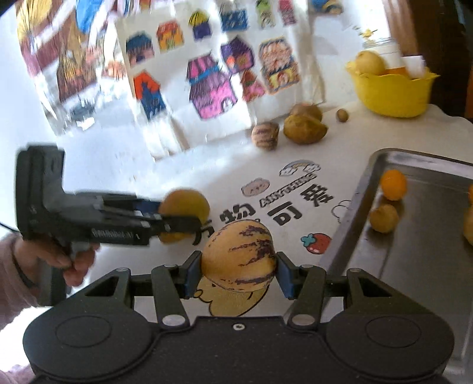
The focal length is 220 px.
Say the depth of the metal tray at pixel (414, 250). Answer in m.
0.150 metres

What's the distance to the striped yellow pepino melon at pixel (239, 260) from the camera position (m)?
0.116 metres

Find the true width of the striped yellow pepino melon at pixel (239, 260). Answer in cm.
4.3 centimetres

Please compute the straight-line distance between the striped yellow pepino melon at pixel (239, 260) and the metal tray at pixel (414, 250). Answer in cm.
16.2 centimetres

